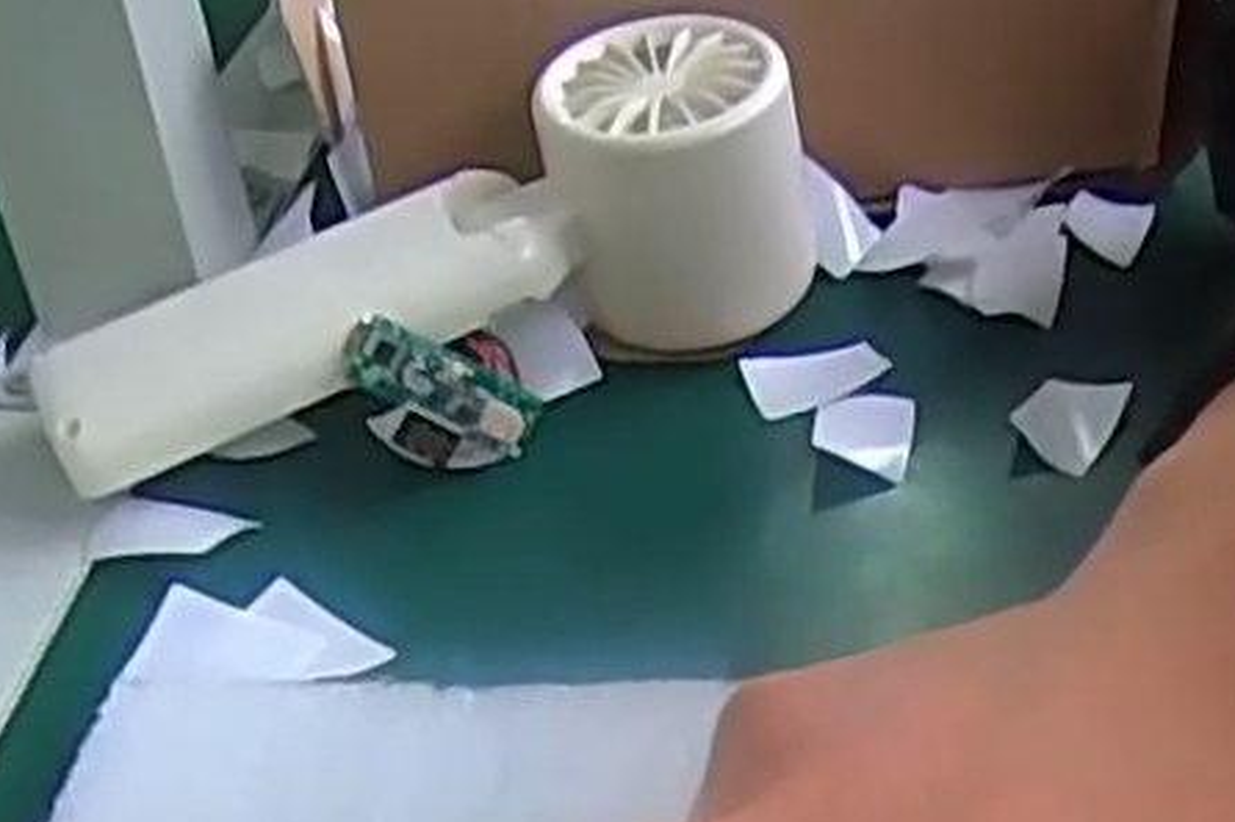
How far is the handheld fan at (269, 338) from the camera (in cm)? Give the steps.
Edges: (30, 373), (807, 185)
Real span ≈ 16.7 cm
Span in the image = √((807 - 30)² + (373 - 185)²) = 799 px
Focal length ≈ 1700 px
Distance from the camera = focal length × real span / span in the image = 1700 × 16.7 / 799 = 35.5 cm
